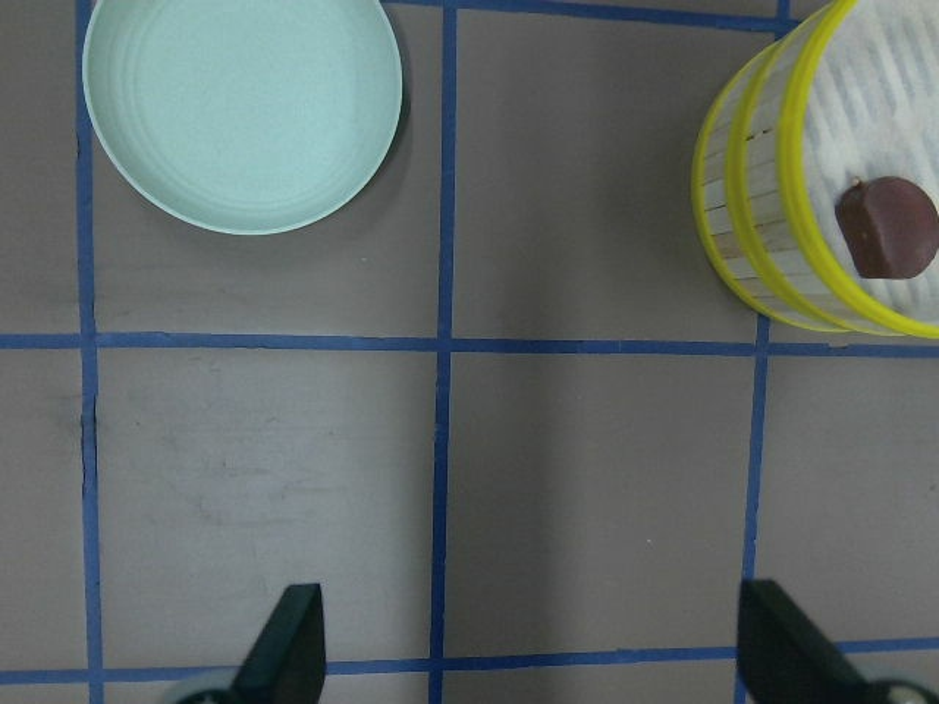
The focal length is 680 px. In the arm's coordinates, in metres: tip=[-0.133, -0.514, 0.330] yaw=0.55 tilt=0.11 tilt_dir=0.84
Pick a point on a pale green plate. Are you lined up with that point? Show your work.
Pale green plate: pixel (245, 113)
Going straight down, the gripper lands at: (444, 399)
Offset right in the picture: about -0.133 m
Offset up in the picture: about 0.198 m
Picture right, in the arm's axes = (cos(yaw), sin(yaw)) = (cos(0.55), sin(0.55)) = (0.853, 0.523)
Picture up, in the arm's axes = (-sin(yaw), cos(yaw)) = (-0.523, 0.853)
Move = offset right * picture right + offset up * picture up = -0.133 * (0.853, 0.523) + 0.198 * (-0.523, 0.853) = (-0.217, 0.099) m
Goal = tip + move = (-0.133, -0.514) + (-0.217, 0.099) = (-0.350, -0.415) m
Distance to move = sqrt((-0.217)^2 + 0.099^2) = 0.239 m
Lined up (within 0.02 m)? 0.239 >= 0.02, so no
